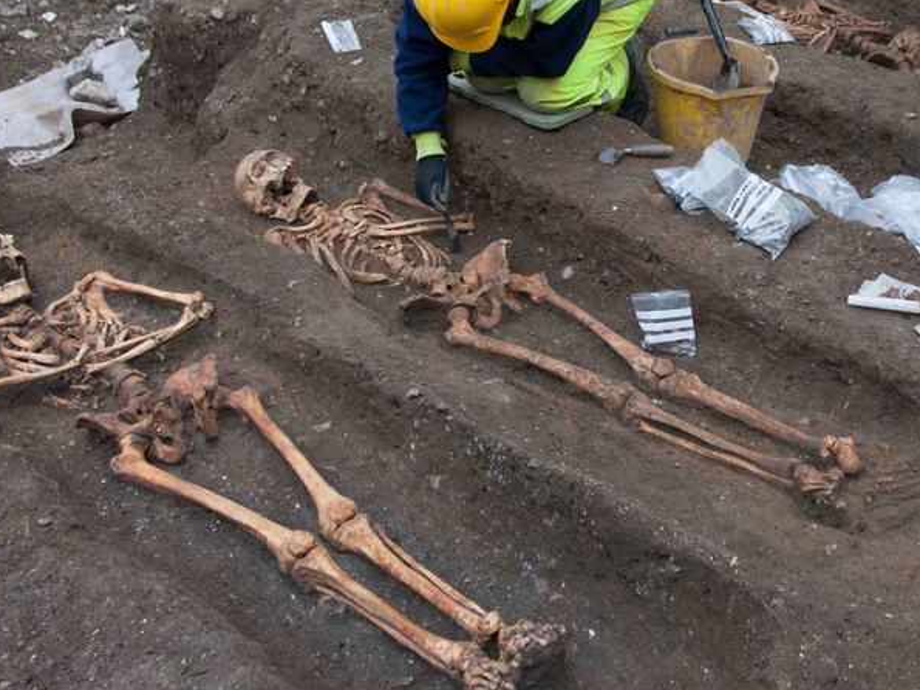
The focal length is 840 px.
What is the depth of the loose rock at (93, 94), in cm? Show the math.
Endpoints: (68, 90), (118, 101)
Actual size ≈ 41.4 cm
Apparent size = √((118 - 68)² + (101 - 90)²) = 51 px
Distance from the camera = focal length × actual size / apparent size = 840 × 41.4 / 51 = 681.9 cm
